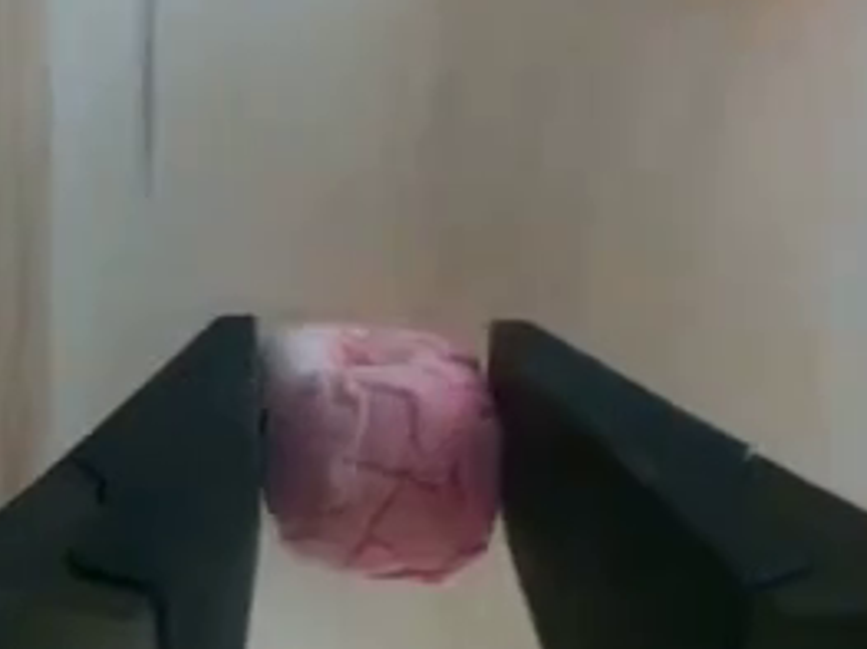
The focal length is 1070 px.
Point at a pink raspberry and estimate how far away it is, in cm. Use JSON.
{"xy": [380, 403], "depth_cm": 9.7}
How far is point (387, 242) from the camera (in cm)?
13.7
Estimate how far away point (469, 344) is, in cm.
13.6
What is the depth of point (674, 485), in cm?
7.0
